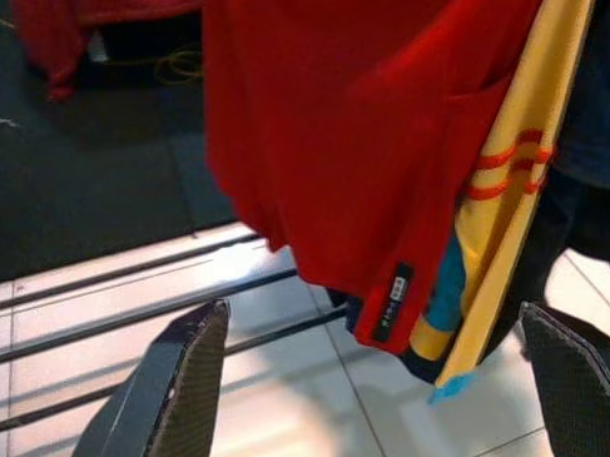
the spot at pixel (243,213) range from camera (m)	0.75
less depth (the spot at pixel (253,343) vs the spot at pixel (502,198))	spot at pixel (502,198)
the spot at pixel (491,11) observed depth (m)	0.34
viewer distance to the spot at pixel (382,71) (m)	0.42
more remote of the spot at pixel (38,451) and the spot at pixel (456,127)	spot at pixel (38,451)
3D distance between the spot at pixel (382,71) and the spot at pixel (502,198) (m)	0.14
